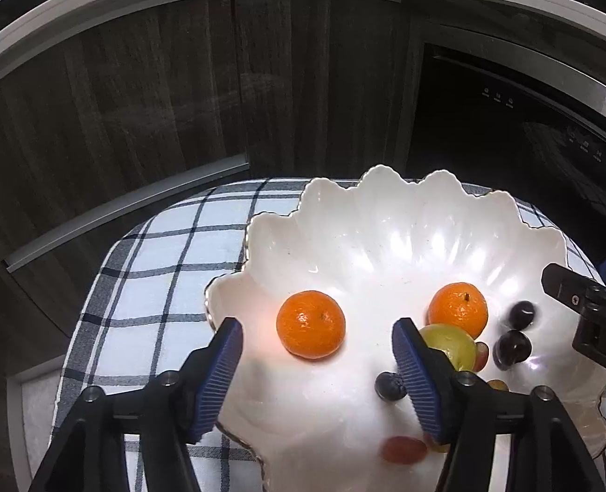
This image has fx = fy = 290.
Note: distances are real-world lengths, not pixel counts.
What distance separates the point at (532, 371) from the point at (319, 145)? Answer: Approx. 55.9 cm.
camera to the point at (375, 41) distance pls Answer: Approx. 47.1 cm.
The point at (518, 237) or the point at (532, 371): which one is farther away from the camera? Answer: The point at (518, 237).
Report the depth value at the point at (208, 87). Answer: Approx. 40.6 cm.
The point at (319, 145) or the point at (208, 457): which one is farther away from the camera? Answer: The point at (319, 145).
